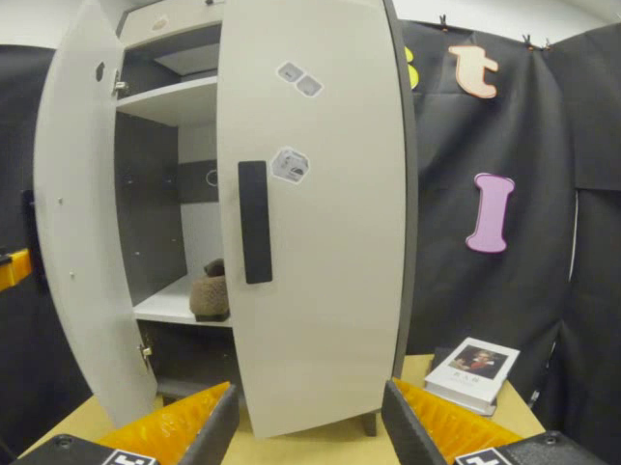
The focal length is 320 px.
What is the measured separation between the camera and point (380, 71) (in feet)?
1.26

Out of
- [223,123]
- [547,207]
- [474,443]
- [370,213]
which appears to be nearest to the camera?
[474,443]

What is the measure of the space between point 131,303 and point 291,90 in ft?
1.62

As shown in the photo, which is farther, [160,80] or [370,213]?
[160,80]

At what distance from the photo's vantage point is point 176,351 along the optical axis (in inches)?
25.23

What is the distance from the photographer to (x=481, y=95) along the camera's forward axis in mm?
873

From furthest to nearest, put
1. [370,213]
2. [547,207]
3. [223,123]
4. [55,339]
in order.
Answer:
[547,207] → [55,339] → [370,213] → [223,123]

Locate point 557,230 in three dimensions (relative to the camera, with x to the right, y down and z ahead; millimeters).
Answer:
(894, -44, 855)

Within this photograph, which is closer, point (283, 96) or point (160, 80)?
point (283, 96)

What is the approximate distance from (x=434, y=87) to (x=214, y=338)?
3.760 feet

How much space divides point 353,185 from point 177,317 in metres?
0.39

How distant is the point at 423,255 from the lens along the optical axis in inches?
39.37

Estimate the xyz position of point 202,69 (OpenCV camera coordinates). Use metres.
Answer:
(-0.268, -0.482, 0.654)

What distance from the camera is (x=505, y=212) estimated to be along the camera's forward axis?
91.7 cm

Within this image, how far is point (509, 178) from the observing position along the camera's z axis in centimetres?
89.7

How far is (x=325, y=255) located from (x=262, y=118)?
20.6 centimetres

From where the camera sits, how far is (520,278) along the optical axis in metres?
0.93

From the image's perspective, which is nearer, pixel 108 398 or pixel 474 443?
pixel 474 443

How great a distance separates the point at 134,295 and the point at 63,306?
195mm

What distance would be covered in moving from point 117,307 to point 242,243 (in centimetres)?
32.2

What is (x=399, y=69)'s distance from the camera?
1.284 ft

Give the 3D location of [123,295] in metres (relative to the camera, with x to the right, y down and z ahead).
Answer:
(-0.342, 0.121, 0.477)

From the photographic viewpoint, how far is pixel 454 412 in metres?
0.10
